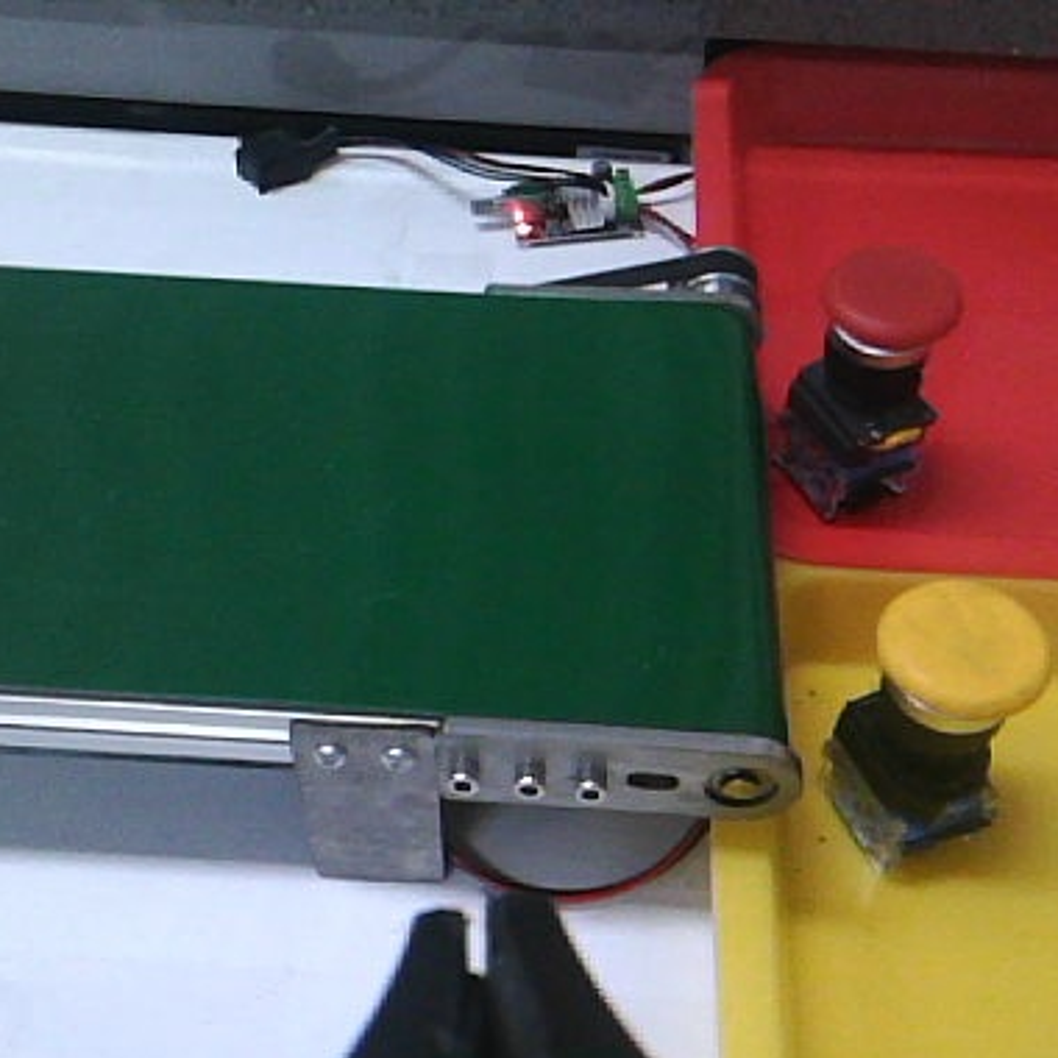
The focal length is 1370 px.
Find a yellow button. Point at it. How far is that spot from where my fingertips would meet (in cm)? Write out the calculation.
Where the fingertips would meet: pixel (505, 1012), depth ≈ 11.7 cm
Yellow button: pixel (964, 652), depth ≈ 30.3 cm
Forward = object depth − fingertip depth = 30.3 − 11.7 = 18.6 cm
Right of the fingertips ≈ 10.6 cm
Down from the fingertips ≈ -2.8 cm
Straight-line distance = √(forward² + right² + down²) = √(18.6² + 10.6² + (-2.8)²) = 21.6 cm
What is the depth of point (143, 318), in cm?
38.3
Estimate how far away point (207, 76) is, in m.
0.555
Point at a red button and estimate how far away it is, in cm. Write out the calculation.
Location: (889, 293)
Opposite edges: (825, 300), (959, 300)
Size in the image = 959 − 825 = 134 px
Physical size ≈ 3.5 cm
Depth = focal length × physical size ÷ size in the image = 1370 × 3.5 ÷ 134 = 35.8 cm
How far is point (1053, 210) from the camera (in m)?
0.517
